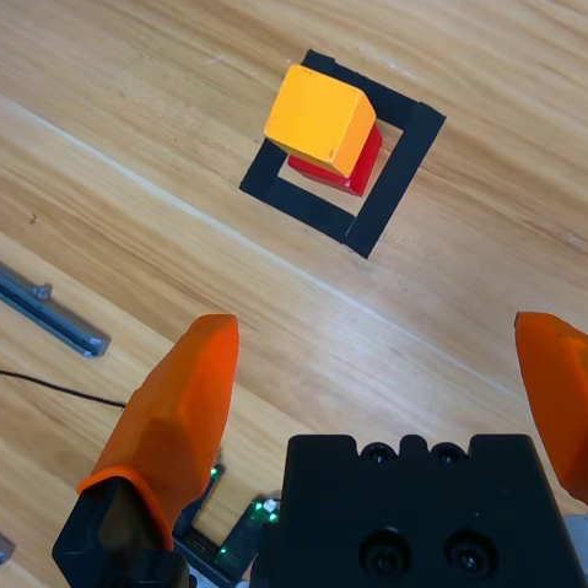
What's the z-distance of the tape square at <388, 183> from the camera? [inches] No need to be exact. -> Its depth is about 12 inches.
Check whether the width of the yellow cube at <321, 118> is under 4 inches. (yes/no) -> Yes
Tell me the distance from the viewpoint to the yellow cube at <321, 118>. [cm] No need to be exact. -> 24 centimeters from the camera.
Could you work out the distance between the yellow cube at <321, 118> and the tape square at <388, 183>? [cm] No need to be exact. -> Estimated: 8 centimeters.
